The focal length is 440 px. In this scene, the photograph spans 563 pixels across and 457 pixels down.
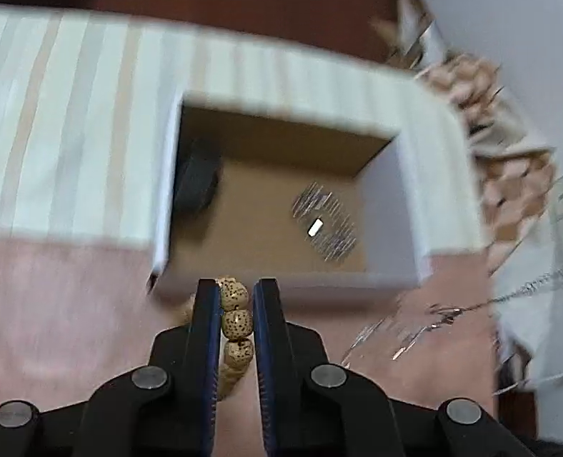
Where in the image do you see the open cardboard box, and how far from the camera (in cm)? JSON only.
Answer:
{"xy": [402, 207], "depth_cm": 32.4}

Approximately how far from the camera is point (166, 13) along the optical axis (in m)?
0.95

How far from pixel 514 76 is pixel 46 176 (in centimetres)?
104.7

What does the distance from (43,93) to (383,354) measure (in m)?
0.35

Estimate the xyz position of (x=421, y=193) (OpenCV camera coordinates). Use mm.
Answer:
(138, -32, 415)

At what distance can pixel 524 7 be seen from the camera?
858 mm

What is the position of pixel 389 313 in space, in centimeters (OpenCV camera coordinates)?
(9.1, 7.2, 35.7)

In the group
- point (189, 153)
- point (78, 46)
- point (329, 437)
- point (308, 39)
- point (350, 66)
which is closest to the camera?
point (329, 437)

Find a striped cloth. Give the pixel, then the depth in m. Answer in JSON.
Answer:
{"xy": [31, 114], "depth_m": 0.301}

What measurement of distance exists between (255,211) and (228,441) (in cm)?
17.6

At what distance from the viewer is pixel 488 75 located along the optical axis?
777mm

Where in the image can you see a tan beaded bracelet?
[236, 321]

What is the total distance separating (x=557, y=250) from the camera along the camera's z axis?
0.82 m

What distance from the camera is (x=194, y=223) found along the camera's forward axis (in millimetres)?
322

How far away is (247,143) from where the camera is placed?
1.088 feet

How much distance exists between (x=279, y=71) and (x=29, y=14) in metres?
0.26

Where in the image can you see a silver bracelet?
[327, 225]

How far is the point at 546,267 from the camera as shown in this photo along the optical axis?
81.5 cm

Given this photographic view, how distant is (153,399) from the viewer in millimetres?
77

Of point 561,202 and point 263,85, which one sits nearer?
point 263,85
